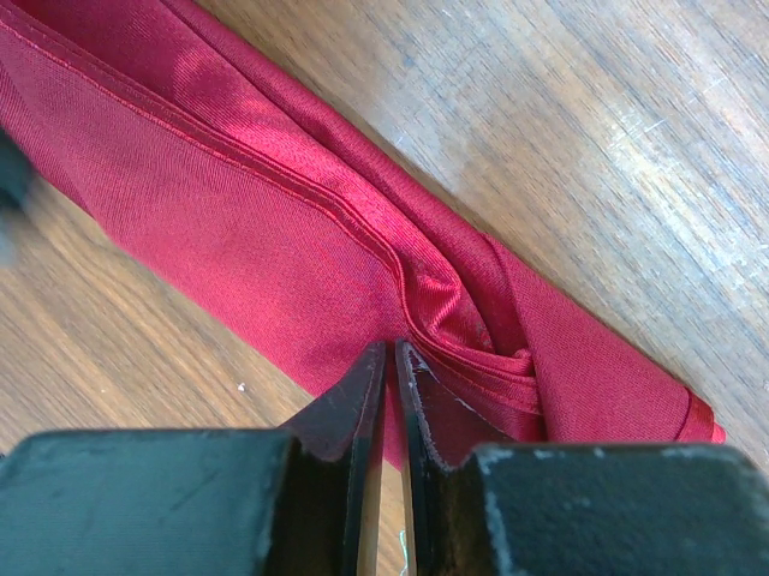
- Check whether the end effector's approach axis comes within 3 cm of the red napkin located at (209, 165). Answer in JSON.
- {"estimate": false}
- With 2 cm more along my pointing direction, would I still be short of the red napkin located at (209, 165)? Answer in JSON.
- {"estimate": true}
